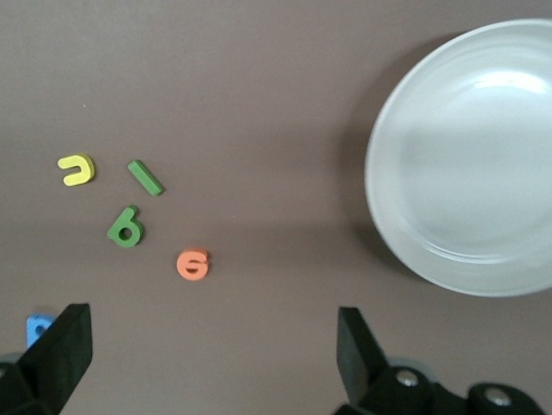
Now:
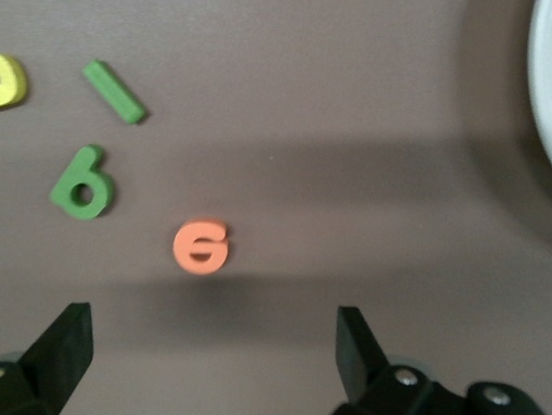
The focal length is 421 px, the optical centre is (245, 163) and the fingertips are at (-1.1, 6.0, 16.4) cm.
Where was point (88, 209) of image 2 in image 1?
[128, 241]
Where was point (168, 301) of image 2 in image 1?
[173, 296]
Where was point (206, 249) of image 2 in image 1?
[195, 266]
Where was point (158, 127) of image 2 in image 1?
[170, 197]
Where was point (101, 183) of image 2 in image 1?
[136, 227]
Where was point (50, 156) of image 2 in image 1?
[108, 212]
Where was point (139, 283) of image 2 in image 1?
[156, 284]
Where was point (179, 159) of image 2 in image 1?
[181, 215]
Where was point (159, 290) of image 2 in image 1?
[168, 289]
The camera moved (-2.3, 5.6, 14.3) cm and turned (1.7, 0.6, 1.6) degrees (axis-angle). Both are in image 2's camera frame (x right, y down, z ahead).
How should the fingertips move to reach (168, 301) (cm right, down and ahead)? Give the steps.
Match in image 1: (173, 296)
Lens distortion: small, but the shift is too small to rely on once the turn is undone
Estimated depth ~ 20.8 cm
Right of the camera = (x - centre x) * depth / focal length = (168 - 245) * 20.8 / 421 = -3.8 cm
Down from the camera = (y - centre y) * depth / focal length = (301 - 163) * 20.8 / 421 = 6.8 cm
Offset = (right, down, depth) - fingertips = (-3.8, 6.8, 20.8) - (-1.1, 6.0, 16.4) = (-2.7, 0.8, 4.4) cm
Would closing now pinch that exact spot? no
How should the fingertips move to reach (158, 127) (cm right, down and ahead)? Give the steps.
Match in image 1: (170, 197)
Lens distortion: small
Without the rotation = (170, 197) rotated by (-1.7, -0.6, -1.6) degrees = (166, 212)
Shift in y = 212 - 127 = 85 px
Pixels from centre = 212 - 163 = 49 px
Depth = (focal length * move down - pixels from centre * move ahead) / shift = (421 * 5.6 - 49 * 14.3) / 85 = (2357.6 - 700.7) / 85 = 1656.9 / 85 = 19.5 cm
Right of the camera = (x - centre x) * depth / focal length = (158 - 245) * 19.5 / 421 = -4.0 cm
Down from the camera = (y - centre y) * depth / focal length = (127 - 163) * 19.5 / 421 = -1.7 cm
Offset = (right, down, depth) - fingertips = (-4.0, -1.7, 19.5) - (-1.1, 6.0, 16.4) = (-2.9, -7.7, 3.1) cm
Would closing now pinch that exact spot? no
